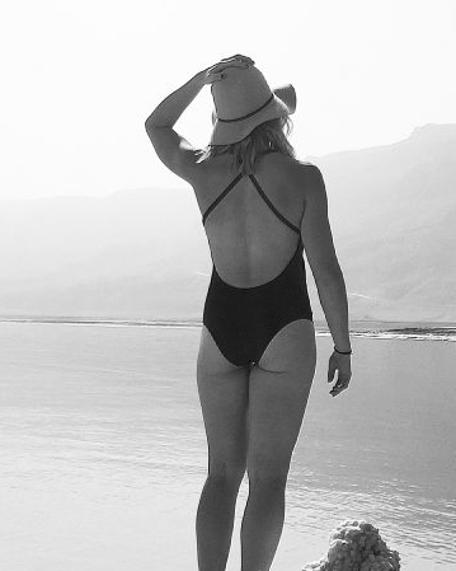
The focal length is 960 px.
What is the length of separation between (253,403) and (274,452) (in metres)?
0.18

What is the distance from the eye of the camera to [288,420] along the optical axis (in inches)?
126

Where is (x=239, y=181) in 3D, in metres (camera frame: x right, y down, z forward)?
(0.04, -0.36, 3.29)

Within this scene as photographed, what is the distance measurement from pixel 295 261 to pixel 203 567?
113cm

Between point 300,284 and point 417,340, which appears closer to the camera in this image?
point 300,284

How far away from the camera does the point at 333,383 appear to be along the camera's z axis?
3.37m

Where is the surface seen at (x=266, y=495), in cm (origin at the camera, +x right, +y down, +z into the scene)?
(13, 71, 324)

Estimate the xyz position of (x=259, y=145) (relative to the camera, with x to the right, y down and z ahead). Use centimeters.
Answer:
(11, -48, 331)

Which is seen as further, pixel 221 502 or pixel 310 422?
pixel 310 422

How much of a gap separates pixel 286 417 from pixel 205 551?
57 centimetres

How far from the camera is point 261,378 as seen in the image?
3.22 metres

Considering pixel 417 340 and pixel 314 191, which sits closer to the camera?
pixel 314 191

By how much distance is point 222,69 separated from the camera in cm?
336

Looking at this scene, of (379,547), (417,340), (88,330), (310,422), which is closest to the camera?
(379,547)

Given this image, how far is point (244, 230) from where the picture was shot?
3.30 meters

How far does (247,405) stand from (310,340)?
0.32 meters

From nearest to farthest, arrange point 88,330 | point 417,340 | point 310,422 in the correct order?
point 310,422, point 417,340, point 88,330

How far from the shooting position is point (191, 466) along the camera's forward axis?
11530mm

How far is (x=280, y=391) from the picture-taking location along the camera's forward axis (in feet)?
10.5

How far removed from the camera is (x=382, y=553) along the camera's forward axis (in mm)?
3055

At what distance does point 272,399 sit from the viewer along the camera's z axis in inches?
126

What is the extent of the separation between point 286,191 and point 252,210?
5.3 inches

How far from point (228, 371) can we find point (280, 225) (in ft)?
1.74
